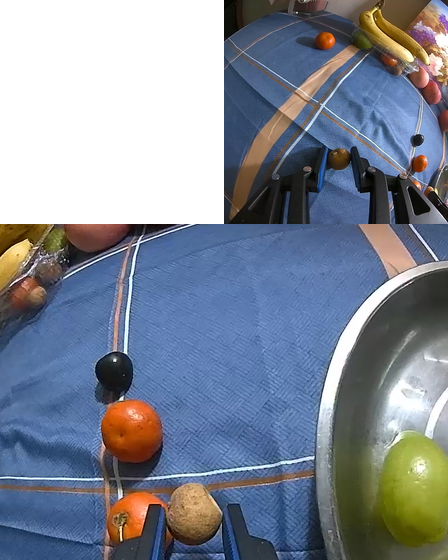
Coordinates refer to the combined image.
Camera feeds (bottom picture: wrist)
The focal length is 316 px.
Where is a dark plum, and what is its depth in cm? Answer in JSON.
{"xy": [114, 369], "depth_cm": 20.2}
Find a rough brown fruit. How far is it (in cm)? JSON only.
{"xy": [192, 514], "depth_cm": 12.0}
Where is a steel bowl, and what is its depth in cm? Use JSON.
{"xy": [355, 368], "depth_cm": 13.3}
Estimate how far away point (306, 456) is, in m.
0.15
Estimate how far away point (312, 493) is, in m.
0.14
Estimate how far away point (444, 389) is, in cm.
13.3
